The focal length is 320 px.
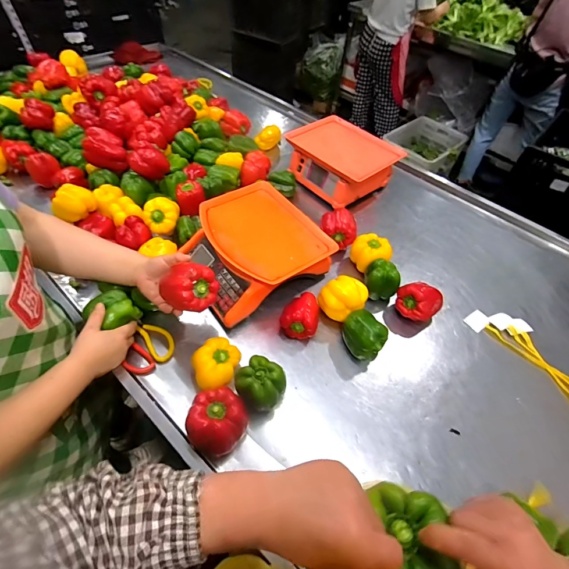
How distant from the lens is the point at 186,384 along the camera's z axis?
60.9 cm

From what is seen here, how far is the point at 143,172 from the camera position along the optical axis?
32.52 inches

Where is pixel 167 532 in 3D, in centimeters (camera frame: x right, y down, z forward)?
(-8.5, 18.1, 23.1)

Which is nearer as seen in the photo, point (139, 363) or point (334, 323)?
point (139, 363)

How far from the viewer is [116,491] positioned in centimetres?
24.3

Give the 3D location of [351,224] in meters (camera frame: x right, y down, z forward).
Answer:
(0.165, -0.150, 0.808)

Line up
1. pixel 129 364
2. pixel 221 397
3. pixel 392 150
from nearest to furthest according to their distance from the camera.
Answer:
pixel 221 397 → pixel 129 364 → pixel 392 150

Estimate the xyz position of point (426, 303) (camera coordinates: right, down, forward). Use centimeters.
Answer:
(30.1, 4.1, 68.6)

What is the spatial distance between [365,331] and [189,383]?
1.159 feet

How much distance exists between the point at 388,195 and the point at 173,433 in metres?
0.899

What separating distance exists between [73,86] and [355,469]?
1535 mm

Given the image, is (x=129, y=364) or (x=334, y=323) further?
(x=334, y=323)

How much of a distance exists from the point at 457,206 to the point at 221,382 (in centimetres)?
90.3

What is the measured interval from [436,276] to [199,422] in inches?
26.34

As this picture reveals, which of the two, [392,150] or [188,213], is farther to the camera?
[392,150]

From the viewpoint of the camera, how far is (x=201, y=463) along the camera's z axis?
51.3 cm

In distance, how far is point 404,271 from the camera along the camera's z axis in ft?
2.799

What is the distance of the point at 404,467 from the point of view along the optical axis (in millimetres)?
548

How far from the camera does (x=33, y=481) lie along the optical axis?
0.527 m

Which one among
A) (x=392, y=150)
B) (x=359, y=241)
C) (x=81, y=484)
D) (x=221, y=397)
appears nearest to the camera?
(x=81, y=484)

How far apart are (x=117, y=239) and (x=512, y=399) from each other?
3.042ft

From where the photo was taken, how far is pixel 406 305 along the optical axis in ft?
2.344

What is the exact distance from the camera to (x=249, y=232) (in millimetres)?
738
